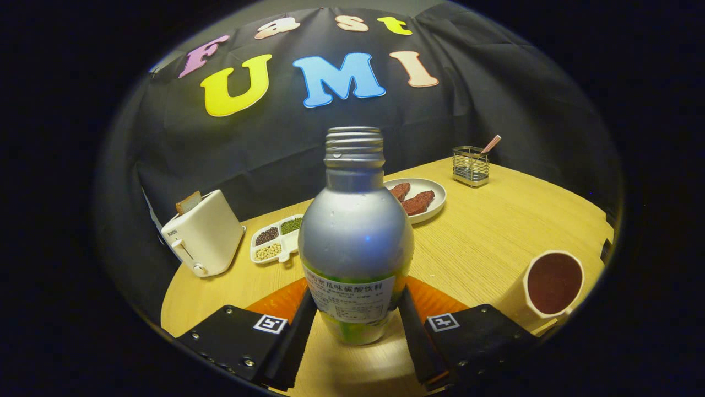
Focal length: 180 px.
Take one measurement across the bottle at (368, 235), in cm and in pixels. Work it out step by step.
Physical span ≈ 5.7 cm
Edge pixels: (298, 235), (412, 235)
Span in pixels = 412 - 298 = 114 px
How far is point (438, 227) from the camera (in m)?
0.29
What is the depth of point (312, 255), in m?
0.08
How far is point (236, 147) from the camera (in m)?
0.49
